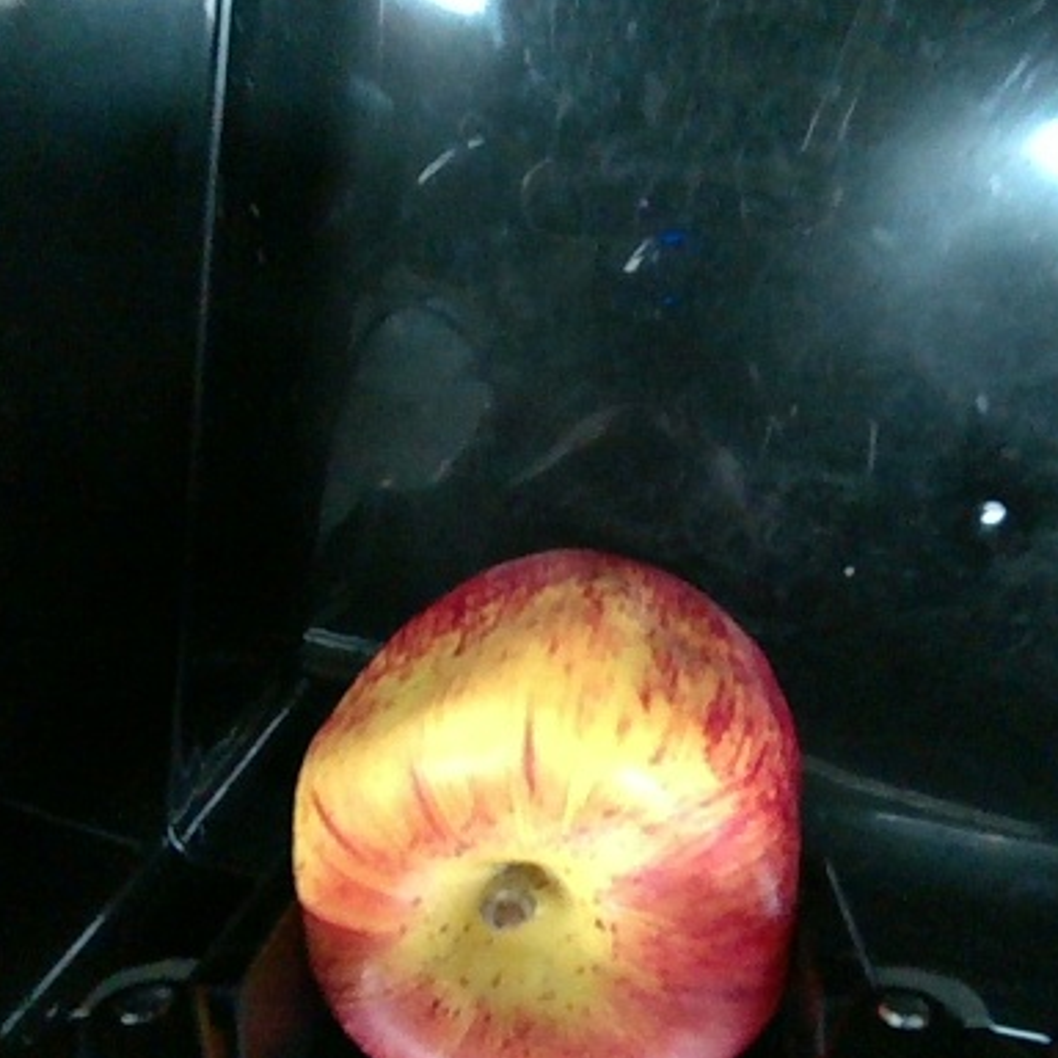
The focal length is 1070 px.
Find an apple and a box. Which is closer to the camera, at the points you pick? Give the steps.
Apple: at (546, 844), depth ≈ 12.2 cm
Box: at (254, 417), depth ≈ 20.2 cm
Depths: 12.2 < 20.2
Answer: apple
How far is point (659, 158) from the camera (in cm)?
18.2
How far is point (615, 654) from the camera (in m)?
0.130
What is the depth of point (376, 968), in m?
0.130
